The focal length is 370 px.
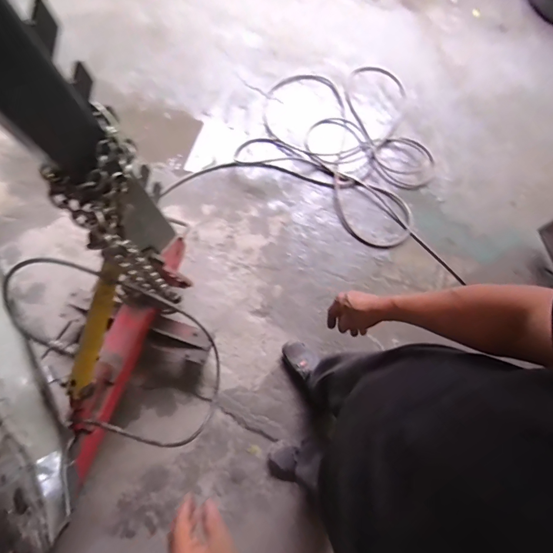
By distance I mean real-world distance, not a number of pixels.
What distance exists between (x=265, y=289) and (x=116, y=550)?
998 millimetres

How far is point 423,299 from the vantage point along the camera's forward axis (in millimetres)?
523

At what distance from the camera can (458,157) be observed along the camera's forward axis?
166.2 centimetres

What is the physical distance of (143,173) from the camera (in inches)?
40.01

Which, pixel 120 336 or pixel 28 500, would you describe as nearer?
pixel 28 500

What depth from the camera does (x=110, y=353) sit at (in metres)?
1.163

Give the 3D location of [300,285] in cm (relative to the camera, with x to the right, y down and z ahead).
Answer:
(10.1, 3.5, 151.1)

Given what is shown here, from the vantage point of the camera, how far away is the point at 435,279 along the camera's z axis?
4.937 ft

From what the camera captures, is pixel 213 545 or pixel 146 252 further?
pixel 146 252

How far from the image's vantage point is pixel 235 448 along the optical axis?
1.288 meters

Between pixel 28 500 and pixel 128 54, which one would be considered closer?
pixel 28 500

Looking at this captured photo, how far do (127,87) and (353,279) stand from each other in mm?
1448

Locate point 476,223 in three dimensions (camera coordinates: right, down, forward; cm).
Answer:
(93.9, -25.0, 172.2)

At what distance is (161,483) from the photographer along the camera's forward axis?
4.114 feet

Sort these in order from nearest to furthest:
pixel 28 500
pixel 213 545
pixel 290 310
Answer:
1. pixel 213 545
2. pixel 28 500
3. pixel 290 310

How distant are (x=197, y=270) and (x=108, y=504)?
865mm

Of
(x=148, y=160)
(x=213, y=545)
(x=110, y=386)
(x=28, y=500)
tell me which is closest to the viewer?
(x=213, y=545)

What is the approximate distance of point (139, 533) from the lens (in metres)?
1.193

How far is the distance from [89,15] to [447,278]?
85.19 inches

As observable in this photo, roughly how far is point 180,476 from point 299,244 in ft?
3.199

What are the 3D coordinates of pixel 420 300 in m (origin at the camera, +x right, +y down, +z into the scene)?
(0.207, 0.035, 0.527)

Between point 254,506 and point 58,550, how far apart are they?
61.2 centimetres

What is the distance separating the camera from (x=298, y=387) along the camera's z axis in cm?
134.2
